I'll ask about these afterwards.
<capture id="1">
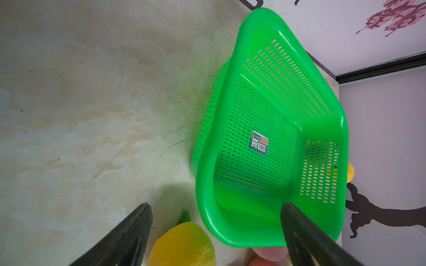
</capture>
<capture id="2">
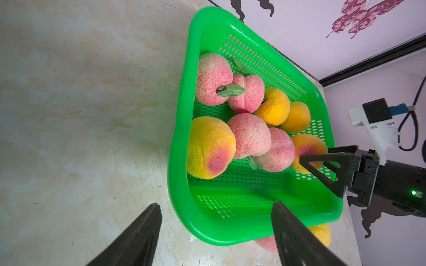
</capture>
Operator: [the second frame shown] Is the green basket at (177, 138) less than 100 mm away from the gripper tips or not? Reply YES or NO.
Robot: YES
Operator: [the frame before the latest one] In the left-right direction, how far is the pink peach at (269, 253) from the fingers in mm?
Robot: right by 89 mm
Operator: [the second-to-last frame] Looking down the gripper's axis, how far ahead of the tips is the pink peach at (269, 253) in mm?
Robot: 64 mm
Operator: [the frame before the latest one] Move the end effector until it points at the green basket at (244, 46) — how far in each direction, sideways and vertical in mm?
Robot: right by 32 mm, up by 89 mm
